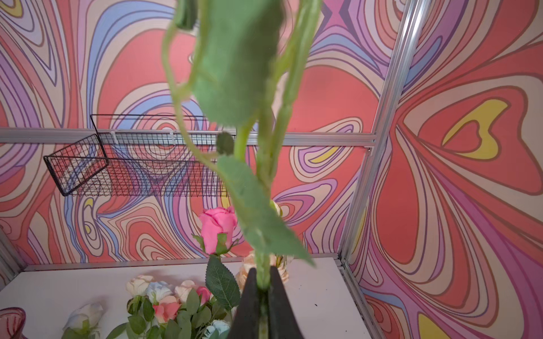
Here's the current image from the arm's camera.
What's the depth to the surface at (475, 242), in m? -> 0.33 meters or so.
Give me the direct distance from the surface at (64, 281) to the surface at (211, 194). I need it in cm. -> Estimated: 56 centimeters.
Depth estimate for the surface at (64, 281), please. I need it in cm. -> The depth is 63 centimeters.
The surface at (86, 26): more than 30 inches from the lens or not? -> no
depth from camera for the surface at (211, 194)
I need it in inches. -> It's about 25 inches away.
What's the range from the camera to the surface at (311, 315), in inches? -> Close to 22 inches.
